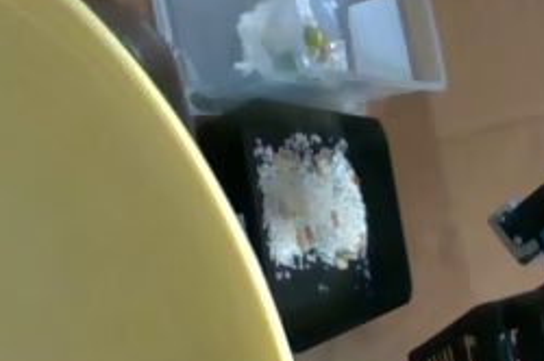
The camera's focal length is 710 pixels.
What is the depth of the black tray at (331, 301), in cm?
65.9
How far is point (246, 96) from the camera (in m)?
0.55
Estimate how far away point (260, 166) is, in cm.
56.9
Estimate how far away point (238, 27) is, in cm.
55.8
